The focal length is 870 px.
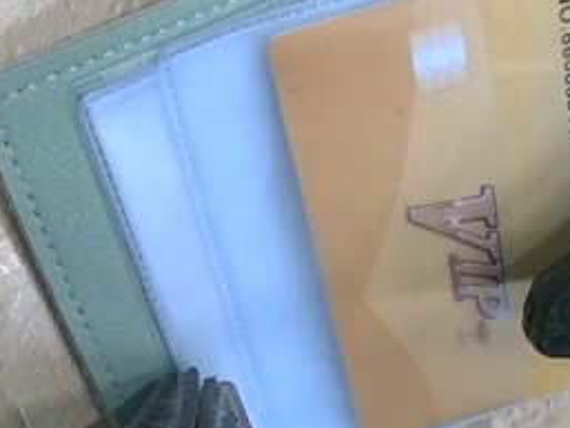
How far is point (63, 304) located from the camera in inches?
5.25

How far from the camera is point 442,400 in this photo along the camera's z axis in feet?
0.544

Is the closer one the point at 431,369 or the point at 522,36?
the point at 522,36

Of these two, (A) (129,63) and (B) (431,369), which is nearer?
(A) (129,63)

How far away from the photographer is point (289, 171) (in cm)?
15.3

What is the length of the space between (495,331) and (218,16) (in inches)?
2.95

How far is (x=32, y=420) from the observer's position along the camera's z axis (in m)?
0.133

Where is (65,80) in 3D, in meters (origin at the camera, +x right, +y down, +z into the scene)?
(-0.033, -0.020, 0.128)

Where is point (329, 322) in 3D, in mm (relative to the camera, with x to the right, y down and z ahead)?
(8, 21, 163)

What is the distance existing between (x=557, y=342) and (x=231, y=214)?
0.057 metres

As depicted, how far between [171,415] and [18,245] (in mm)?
35

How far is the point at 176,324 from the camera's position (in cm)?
14.6

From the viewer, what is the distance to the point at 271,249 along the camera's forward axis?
0.505 feet

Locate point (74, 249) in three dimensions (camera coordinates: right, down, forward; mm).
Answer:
(-33, 6, 132)

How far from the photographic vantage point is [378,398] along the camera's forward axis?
166 millimetres

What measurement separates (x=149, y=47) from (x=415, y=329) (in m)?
0.070

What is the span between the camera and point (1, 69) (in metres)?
0.124

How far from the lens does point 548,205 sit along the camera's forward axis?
0.494 feet

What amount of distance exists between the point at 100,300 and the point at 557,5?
0.086 metres

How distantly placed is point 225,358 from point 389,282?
3.3 centimetres

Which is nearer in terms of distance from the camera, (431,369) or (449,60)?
(449,60)
